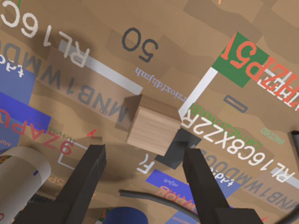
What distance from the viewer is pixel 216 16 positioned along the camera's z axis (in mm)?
106

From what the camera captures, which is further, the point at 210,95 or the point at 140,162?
the point at 140,162

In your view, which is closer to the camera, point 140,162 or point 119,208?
point 140,162

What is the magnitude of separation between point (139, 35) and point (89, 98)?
70 mm

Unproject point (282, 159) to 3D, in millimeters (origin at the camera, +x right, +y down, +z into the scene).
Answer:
(138, 49, 152)

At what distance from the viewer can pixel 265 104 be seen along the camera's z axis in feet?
0.43

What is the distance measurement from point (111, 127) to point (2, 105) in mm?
107

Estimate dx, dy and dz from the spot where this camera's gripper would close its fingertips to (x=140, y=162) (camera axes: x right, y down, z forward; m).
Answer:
(-0.005, 0.014, 0.022)

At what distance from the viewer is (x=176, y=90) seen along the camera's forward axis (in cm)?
12.8

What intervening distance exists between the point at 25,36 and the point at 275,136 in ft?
0.78

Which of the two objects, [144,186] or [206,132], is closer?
[206,132]

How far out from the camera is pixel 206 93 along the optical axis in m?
0.13

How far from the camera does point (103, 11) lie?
0.11m

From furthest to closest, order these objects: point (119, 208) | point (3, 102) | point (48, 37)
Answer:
point (119, 208) > point (3, 102) > point (48, 37)

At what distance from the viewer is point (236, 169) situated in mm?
160

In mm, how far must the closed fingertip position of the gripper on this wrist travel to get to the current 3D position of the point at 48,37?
129

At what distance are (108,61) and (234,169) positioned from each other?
169 mm

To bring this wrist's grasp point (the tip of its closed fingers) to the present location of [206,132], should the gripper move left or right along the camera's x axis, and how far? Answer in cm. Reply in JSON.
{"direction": "right", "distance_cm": 6.0}

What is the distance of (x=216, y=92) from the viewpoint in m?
0.13

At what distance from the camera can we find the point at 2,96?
13.7 centimetres

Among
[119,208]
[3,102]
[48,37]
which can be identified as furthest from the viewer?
[119,208]

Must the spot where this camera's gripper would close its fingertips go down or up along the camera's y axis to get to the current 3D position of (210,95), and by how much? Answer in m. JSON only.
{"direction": "up", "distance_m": 0.056}

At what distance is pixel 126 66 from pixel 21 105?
11.0 cm

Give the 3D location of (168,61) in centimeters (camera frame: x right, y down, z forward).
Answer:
(1.6, -4.2, 11.9)

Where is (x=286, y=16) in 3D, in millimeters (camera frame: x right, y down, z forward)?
(98, -68, 105)

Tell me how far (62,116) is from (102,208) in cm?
13.5

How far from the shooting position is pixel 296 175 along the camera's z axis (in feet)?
0.52
